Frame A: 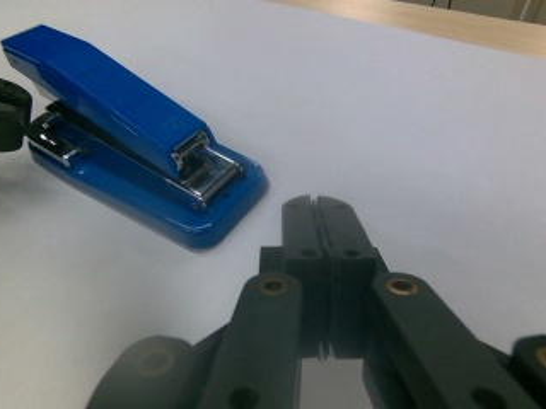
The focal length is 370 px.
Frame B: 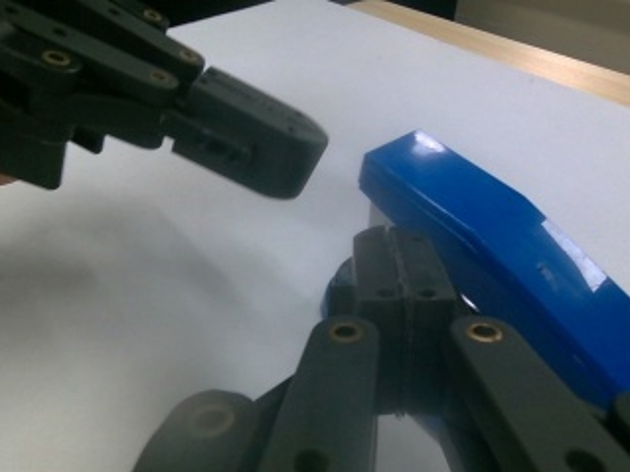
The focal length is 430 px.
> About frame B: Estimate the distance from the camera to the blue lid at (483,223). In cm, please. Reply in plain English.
10.3 centimeters.
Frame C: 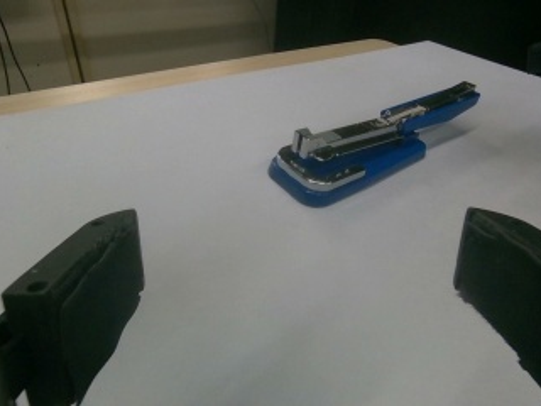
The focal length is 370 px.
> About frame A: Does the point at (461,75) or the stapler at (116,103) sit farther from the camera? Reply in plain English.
The more distant is the point at (461,75).
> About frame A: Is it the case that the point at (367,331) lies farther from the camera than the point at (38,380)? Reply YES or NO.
NO.
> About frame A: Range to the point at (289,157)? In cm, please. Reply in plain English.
That's 18.7 centimeters.
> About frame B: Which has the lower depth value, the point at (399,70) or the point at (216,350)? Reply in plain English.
Going with the point at (216,350).
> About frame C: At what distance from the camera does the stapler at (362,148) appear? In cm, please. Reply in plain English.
The depth is 26.9 centimeters.
